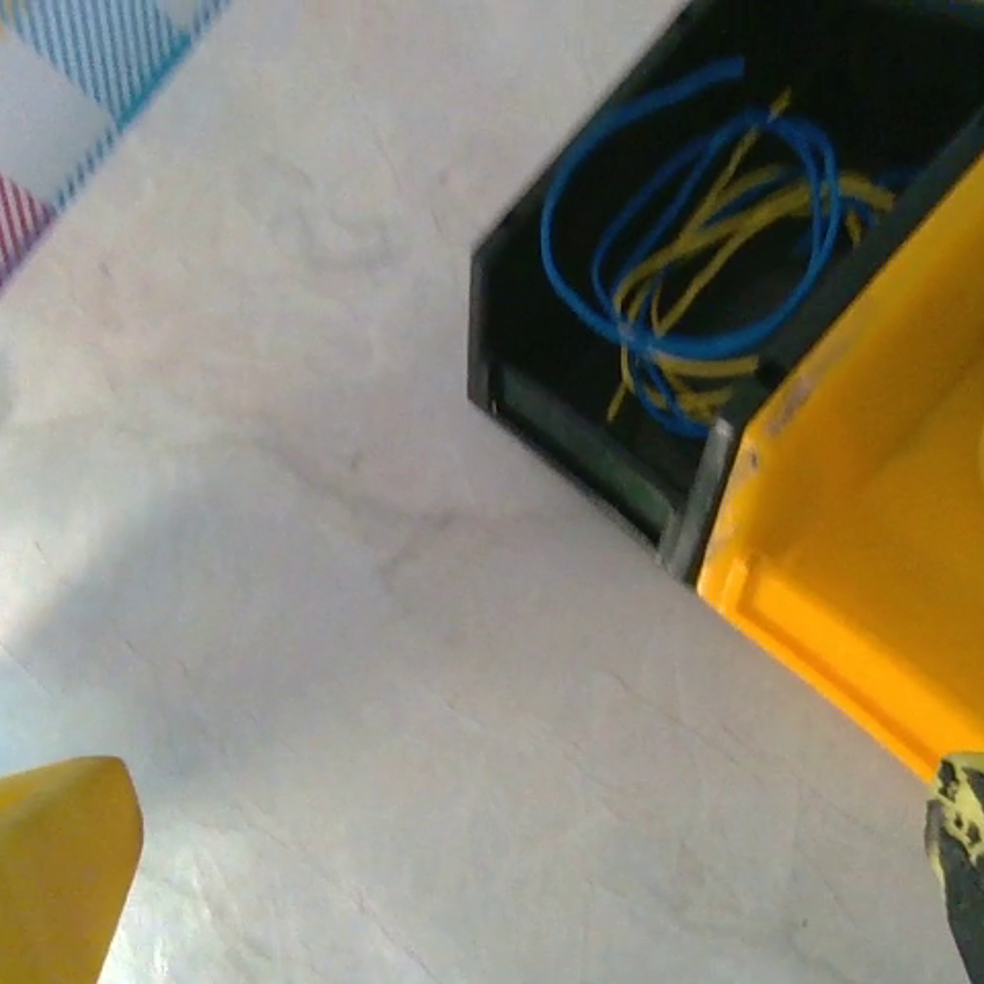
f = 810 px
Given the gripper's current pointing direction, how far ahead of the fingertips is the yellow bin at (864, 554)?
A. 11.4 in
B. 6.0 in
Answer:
B. 6.0 in
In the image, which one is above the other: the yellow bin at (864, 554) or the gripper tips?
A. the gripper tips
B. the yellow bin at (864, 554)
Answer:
B. the yellow bin at (864, 554)
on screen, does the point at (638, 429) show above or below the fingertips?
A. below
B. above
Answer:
B. above
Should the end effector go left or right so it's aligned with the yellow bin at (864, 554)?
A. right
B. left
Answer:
A. right
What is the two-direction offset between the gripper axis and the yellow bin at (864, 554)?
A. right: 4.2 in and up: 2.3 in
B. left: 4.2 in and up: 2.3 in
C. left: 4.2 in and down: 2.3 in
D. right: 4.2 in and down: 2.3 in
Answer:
D. right: 4.2 in and down: 2.3 in
